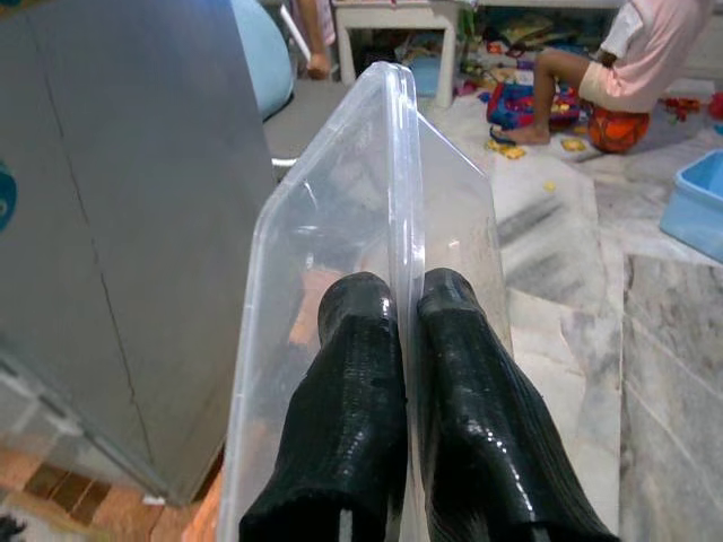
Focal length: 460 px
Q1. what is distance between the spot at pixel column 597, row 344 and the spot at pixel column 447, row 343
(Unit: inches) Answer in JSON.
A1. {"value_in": 43.9}

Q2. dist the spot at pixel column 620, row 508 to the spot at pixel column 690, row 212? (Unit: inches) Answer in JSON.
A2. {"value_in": 31.5}

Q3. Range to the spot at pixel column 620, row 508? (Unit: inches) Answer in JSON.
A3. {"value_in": 31.7}

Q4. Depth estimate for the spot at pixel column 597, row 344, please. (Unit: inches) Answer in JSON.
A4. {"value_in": 40.9}

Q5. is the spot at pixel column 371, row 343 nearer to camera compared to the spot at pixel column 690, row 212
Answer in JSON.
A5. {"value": true}

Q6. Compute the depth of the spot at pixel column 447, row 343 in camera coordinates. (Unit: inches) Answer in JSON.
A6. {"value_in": 2.7}

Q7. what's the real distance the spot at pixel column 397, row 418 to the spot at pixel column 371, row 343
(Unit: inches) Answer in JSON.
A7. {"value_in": 0.5}

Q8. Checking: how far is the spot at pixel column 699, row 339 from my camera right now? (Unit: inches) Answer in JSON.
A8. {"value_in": 40.6}

